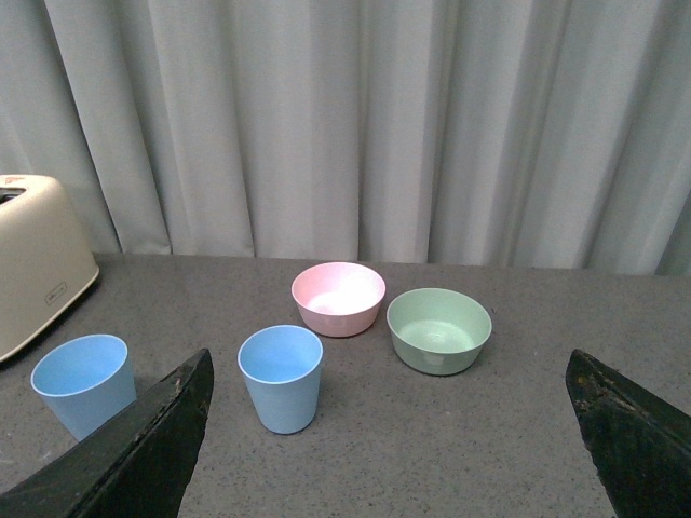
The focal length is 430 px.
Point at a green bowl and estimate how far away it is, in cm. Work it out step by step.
Pixel: (439, 328)
Endpoints: (391, 331), (490, 331)
Apparent size = 490 − 391 = 99 px
Physical size ≈ 11.6 cm
Depth = focal length × physical size / apparent size = 430 × 11.6 / 99 = 50.4 cm
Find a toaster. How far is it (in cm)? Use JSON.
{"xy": [49, 267], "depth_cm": 54.3}
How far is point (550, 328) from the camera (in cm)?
55.3
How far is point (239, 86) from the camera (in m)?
0.587
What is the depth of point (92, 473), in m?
0.063
